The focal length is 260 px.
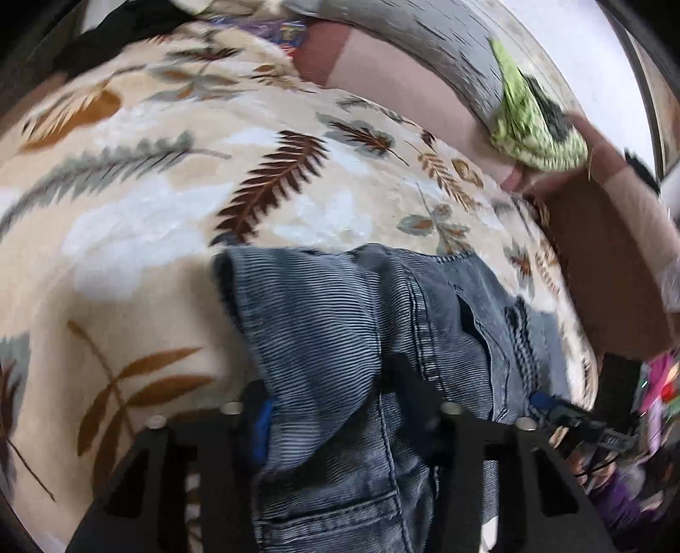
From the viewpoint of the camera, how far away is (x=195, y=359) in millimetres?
112

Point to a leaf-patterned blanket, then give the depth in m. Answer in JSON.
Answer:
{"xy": [140, 221], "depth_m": 0.127}

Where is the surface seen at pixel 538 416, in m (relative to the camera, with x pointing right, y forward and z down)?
(0.235, 0.213, 0.146)

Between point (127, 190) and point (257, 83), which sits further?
point (257, 83)

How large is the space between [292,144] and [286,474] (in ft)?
0.923

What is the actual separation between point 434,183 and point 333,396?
38.5 centimetres

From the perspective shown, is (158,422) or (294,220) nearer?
(158,422)

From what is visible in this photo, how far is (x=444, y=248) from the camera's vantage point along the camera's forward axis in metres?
0.293

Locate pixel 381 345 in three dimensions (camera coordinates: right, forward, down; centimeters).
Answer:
(2.0, 12.4, 2.6)

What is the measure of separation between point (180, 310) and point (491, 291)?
30.3 centimetres

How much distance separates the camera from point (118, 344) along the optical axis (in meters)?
0.094

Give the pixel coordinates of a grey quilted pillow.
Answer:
[431, 42]

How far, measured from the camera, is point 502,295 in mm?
283

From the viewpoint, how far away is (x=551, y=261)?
0.596 meters

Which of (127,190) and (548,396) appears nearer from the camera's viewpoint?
(127,190)

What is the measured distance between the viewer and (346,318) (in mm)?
118

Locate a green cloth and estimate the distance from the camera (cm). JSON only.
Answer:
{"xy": [531, 127], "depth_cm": 42.8}

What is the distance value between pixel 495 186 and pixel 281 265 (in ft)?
2.619

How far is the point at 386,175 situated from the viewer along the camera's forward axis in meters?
0.306

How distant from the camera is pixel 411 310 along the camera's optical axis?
13.9 centimetres
